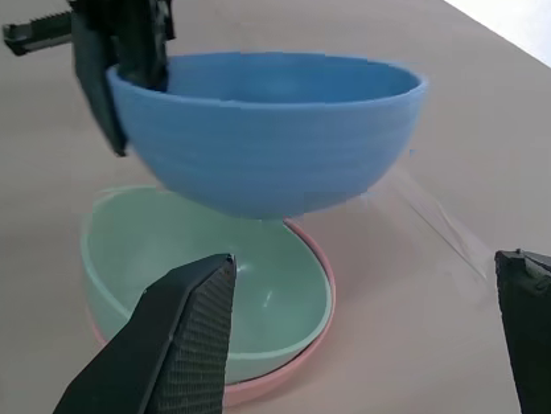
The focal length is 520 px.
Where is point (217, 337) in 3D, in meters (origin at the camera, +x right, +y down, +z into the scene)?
(-0.010, 0.022, 0.089)

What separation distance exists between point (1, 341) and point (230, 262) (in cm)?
24.6

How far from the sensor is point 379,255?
382 mm

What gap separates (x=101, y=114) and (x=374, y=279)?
8.52 inches

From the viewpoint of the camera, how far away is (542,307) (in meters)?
0.076

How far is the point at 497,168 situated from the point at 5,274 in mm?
420

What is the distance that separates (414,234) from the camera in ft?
1.330

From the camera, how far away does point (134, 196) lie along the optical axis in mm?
281

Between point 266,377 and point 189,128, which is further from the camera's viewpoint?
point 266,377

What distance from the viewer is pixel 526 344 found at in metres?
0.082

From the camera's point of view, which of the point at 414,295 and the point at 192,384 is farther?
the point at 414,295

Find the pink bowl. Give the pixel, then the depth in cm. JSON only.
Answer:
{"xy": [297, 361], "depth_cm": 28.1}

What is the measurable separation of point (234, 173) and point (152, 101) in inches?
1.55

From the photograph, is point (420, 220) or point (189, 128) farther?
point (420, 220)

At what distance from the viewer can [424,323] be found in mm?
340

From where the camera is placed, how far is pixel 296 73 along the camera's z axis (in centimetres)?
30.2

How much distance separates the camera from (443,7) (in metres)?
0.824

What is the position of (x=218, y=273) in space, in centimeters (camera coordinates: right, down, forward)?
(-1.0, 1.1, 9.0)
